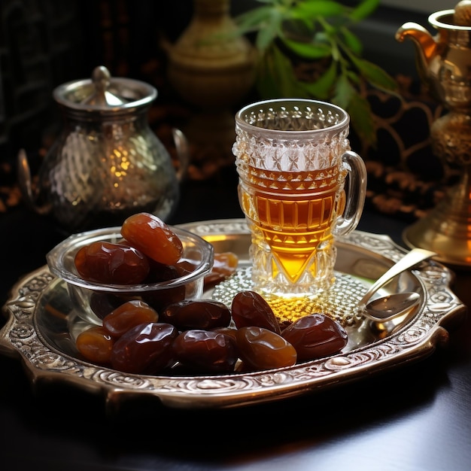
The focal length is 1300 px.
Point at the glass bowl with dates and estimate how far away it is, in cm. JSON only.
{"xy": [132, 265], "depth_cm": 75.3}
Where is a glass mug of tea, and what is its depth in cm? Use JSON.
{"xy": [296, 193], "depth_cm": 79.8}
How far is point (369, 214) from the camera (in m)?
0.99
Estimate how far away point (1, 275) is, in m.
0.89
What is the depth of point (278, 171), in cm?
79.7
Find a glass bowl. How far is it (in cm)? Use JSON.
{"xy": [116, 295], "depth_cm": 76.6}
